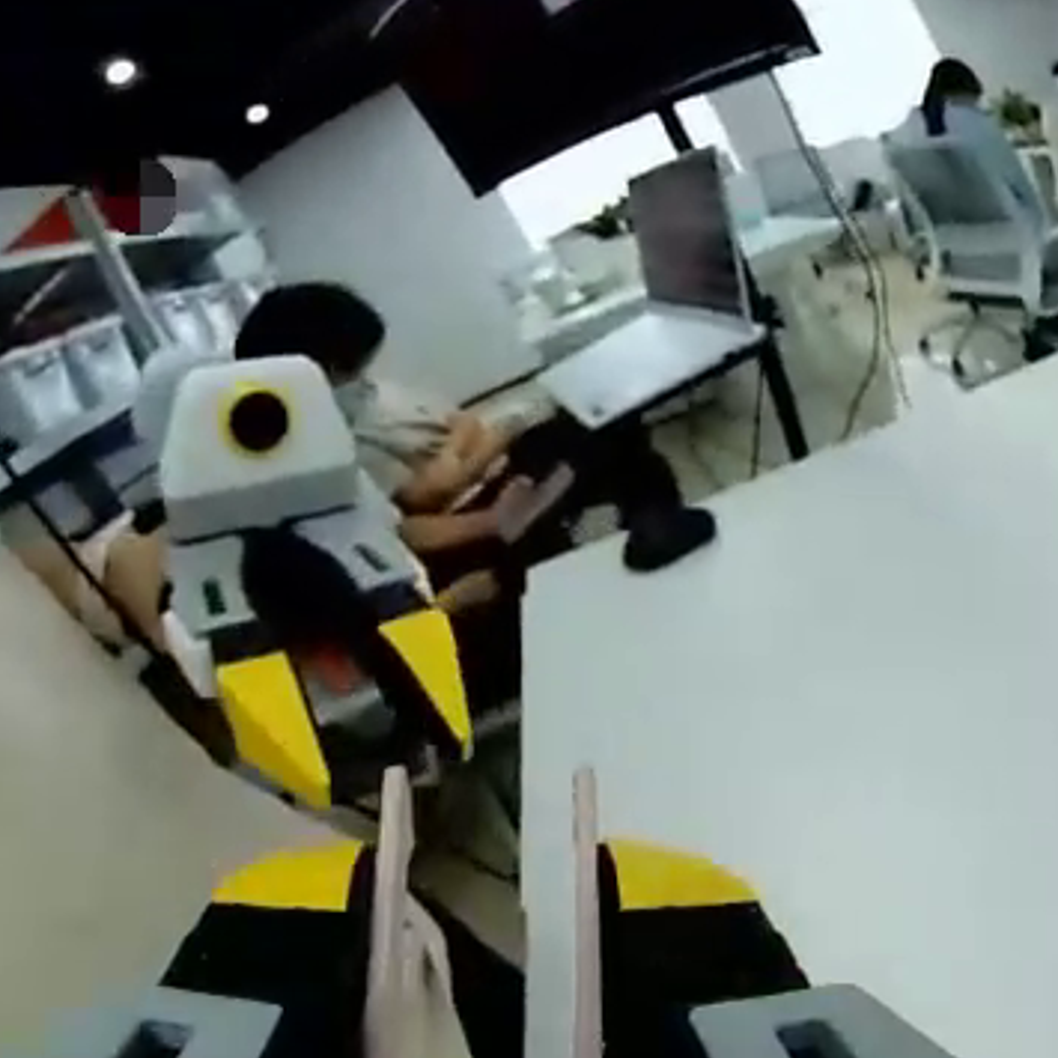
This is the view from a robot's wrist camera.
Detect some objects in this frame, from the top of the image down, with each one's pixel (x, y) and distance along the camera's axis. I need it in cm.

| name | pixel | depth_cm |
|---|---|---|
| white office chair | [788, 183] | 314.1 |
| silver laptop | [695, 317] | 84.1 |
| white robot head | [257, 442] | 22.5 |
| black computer mouse | [657, 540] | 61.4 |

